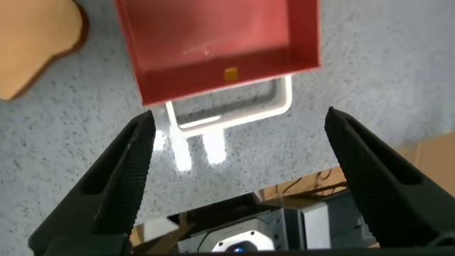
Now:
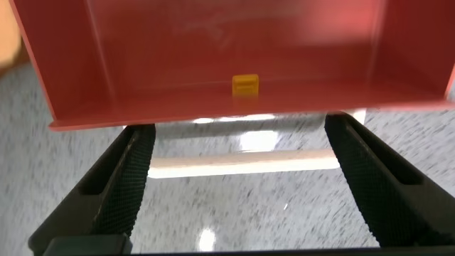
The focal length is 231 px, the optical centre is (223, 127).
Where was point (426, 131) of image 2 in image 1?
[322, 77]
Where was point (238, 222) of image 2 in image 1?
[225, 159]
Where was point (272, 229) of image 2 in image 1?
[248, 160]
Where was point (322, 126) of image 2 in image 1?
[266, 80]
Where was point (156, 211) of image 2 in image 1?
[166, 161]
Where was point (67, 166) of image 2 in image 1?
[96, 133]
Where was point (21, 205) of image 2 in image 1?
[54, 175]
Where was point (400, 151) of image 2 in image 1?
[312, 92]
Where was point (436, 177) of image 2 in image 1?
[334, 106]
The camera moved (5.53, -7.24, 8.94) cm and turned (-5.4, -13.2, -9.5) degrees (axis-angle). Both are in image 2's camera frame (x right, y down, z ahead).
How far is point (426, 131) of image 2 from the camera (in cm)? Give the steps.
In image 1: (322, 77)
Lens distortion: small
Corrected for the turn = (322, 77) rotated by (5.4, 13.2, 9.5) degrees = (407, 70)
Shift in y = 70 - 131 = -61 px
Pixels from centre = 70 - 127 = -57 px
Depth = (focal length * move down - pixels from centre * move ahead) / shift = (231 * (-7.24) - (-57) * 8.94) / (-61) = (-1672.44 - (-509.58)) / (-61) = -1162.86 / (-61) = 19.1 cm
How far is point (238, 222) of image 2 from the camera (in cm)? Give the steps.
In image 1: (225, 159)
Lens distortion: small
Corrected for the turn = (225, 159) rotated by (5.4, 13.2, 9.5) degrees = (275, 142)
Shift in y = 142 - 222 = -80 px
Pixels from centre = 142 - 127 = 15 px
Depth = (focal length * move down - pixels from centre * move ahead) / shift = (231 * (-7.24) - 15 * 8.94) / (-80) = (-1672.44 - 134.1) / (-80) = -1806.54 / (-80) = 22.6 cm
